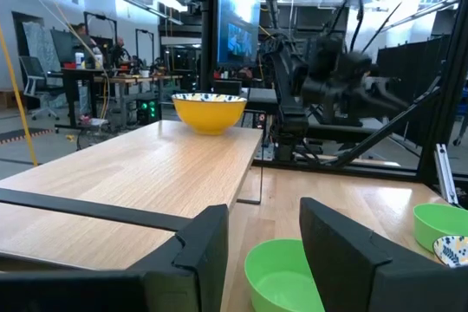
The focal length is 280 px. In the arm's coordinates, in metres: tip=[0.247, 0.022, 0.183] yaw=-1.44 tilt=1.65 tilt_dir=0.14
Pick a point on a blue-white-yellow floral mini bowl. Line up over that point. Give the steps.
Blue-white-yellow floral mini bowl: at (459, 250)
Where the gripper would land: (252, 299)
Error right in the image ≈ 0.295 m
Error up in the image ≈ 0.222 m
Image right, in the arm's axes = (cos(yaw), sin(yaw)) = (cos(-1.44), sin(-1.44)) = (0.130, -0.991)
Image up, in the arm's axes = (-sin(yaw), cos(yaw)) = (0.991, 0.130)
Move = error right · image right + error up · image up = 0.295 · (0.130, -0.991) + 0.222 · (0.991, 0.130) = (0.258, -0.263) m
Target = tip + move = (0.247, 0.022) + (0.258, -0.263) = (0.505, -0.241) m
Distance to move = √(0.258² + (-0.263)²) = 0.368 m
Lined up to begin with (within 0.02 m)? 0.368 ≥ 0.02, so no
